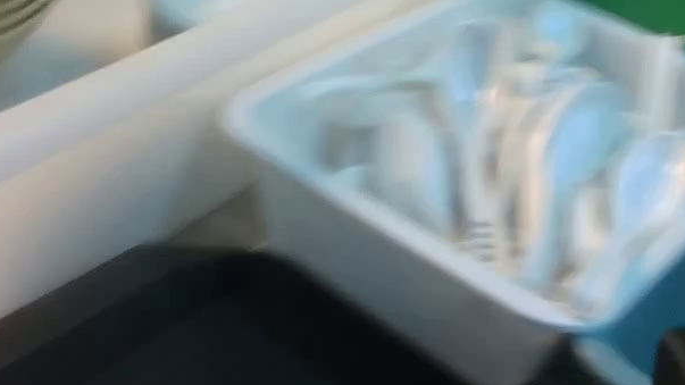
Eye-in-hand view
What distance is pixel (31, 340) from the camera at? Measure in cm. It's 46.3 centimetres away.
What distance is pixel (378, 50) from the camera at? Measure in cm. It's 58.9 centimetres away.
What distance is pixel (381, 157) from the camera at? Measure in cm. It's 53.6 centimetres away.
What distance is pixel (302, 133) from the camera at? Measure in cm. It's 55.8 centimetres away.
What distance is pixel (467, 92) from the camera at? Measure in cm. It's 56.5 centimetres away.
What distance is pixel (272, 82) from the camera at? Measure in cm. It's 54.1 centimetres away.
Pixel (302, 133) and pixel (467, 92): distance? Measure in cm. roughly 9.4 centimetres
distance from camera to pixel (8, 160)? Measure in cm. Estimated at 39.1 centimetres.
